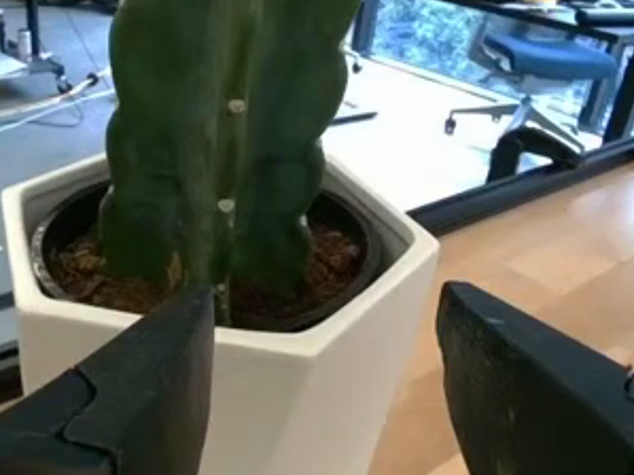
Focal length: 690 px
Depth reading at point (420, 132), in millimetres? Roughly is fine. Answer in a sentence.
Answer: Point (420, 132) is at a depth of 3170 millimeters.
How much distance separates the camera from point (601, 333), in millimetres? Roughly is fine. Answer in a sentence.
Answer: The depth of point (601, 333) is 449 millimeters.
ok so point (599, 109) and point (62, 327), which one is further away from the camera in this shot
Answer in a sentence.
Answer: Depth comparison of point (599, 109) and point (62, 327): the farther is point (599, 109).
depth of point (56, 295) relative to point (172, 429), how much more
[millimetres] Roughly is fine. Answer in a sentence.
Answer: Point (56, 295) is farther from the camera than point (172, 429) by 113 millimeters.
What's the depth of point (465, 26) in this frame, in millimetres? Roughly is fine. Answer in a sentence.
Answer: The photo places point (465, 26) at a depth of 3394 millimeters.
